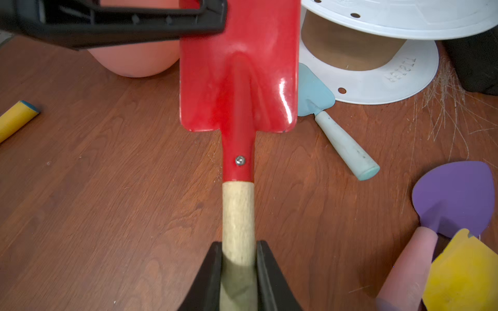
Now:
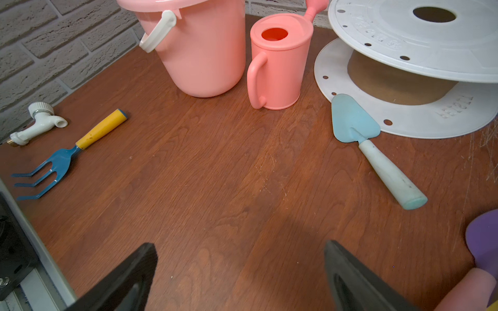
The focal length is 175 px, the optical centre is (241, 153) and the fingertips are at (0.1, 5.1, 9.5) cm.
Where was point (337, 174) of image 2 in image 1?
[295, 152]
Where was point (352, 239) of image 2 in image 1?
[312, 219]
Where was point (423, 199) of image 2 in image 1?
[376, 168]
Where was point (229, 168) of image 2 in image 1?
[177, 160]
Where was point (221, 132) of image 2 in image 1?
[165, 118]
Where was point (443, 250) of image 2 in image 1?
[393, 214]
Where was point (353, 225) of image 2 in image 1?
[312, 204]
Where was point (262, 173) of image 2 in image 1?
[216, 161]
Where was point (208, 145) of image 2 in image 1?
[150, 135]
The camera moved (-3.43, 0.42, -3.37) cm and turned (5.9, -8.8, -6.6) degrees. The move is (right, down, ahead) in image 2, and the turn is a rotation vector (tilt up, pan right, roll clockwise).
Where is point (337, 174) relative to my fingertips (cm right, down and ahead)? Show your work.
Match in image 1: (295, 152)
Lens distortion: small
Without the rotation = (295, 152) rotated by (-5.9, 8.8, 6.6) degrees = (325, 179)
Parallax in x = 325 − 337 = -12 px
Pixels from centre = 325 − 241 = 84 px
Depth = (focal length × move right − pixels from centre × move ahead) ÷ parallax = (175 × (-3.43) − 84 × (-3.37)) ÷ (-12) = (-600.25 − (-283.08)) ÷ (-12) = -317.17 ÷ (-12) = 26.4 cm
Right of the camera ≈ 14.6 cm
Down from the camera ≈ 3.0 cm
From the fingertips = (right, down, depth) − fingertips = (14.6, 3.0, 26.4) − (0.1, 5.1, 9.5) = (14.5, -2.1, 16.9) cm
Would closing now pinch that exact spot? no
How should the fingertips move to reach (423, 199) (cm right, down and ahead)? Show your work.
Match in image 1: (376, 168)
Lens distortion: small, but non-square pixels can throw off triangulation
Depth ≈ 20.1 cm
Right of the camera ≈ 21.1 cm
Down from the camera ≈ 5.0 cm
From the fingertips = (right, down, depth) − fingertips = (21.1, 5.0, 20.1) − (0.1, 5.1, 9.5) = (21.0, -0.1, 10.6) cm
Would closing now pinch that exact spot? no
